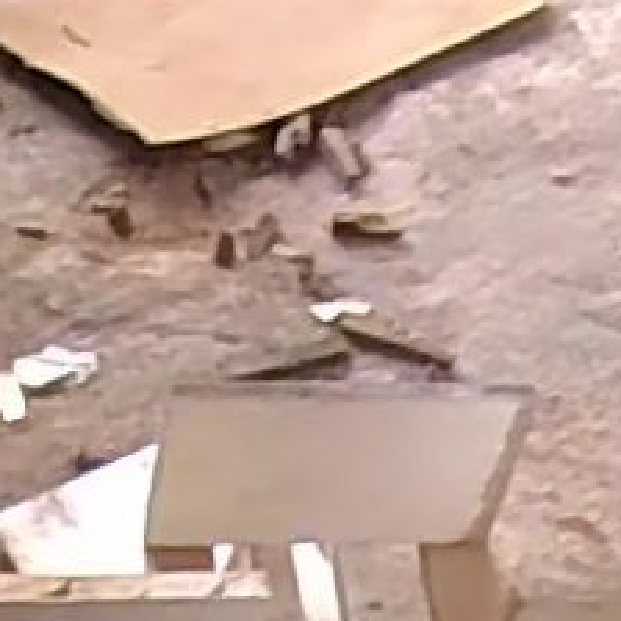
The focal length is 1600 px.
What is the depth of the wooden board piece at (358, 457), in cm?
108.5
